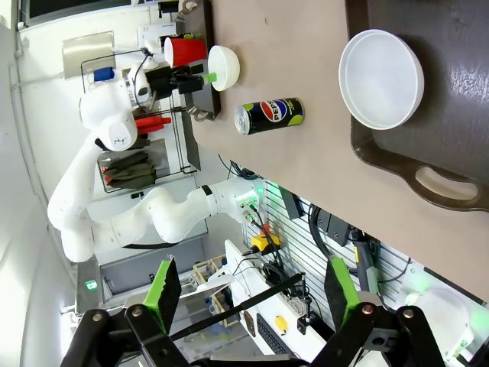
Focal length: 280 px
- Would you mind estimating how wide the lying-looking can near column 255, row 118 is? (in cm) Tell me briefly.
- Looks like 4.9 centimetres.
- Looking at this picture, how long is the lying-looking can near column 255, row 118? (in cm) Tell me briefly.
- Somewhere around 12.4 centimetres.
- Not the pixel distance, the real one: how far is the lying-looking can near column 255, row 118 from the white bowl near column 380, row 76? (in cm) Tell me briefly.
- That's roughly 20.8 centimetres.
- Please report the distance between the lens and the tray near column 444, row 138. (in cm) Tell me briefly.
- 25.8 centimetres, roughly.
